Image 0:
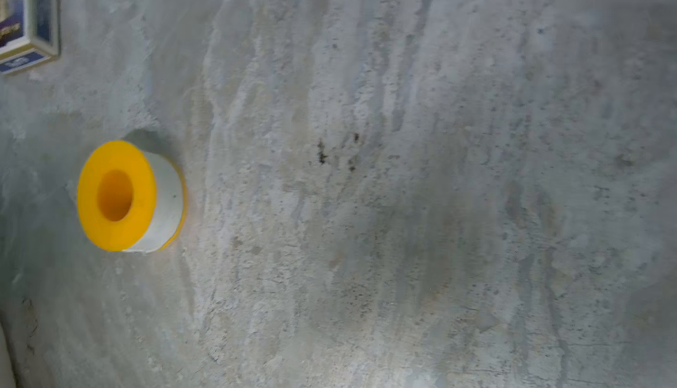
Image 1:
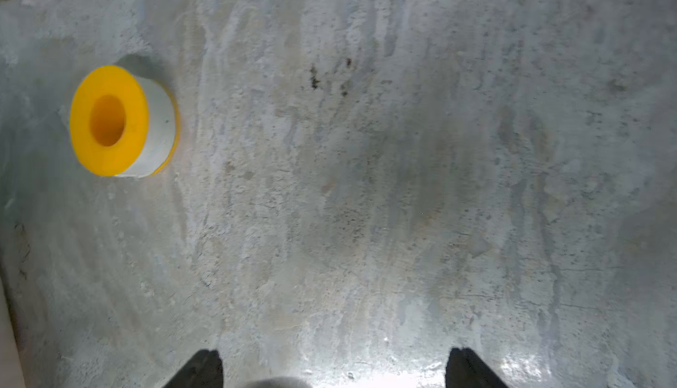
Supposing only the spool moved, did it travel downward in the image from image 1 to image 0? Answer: yes
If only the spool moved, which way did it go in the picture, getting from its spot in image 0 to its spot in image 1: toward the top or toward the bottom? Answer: toward the top
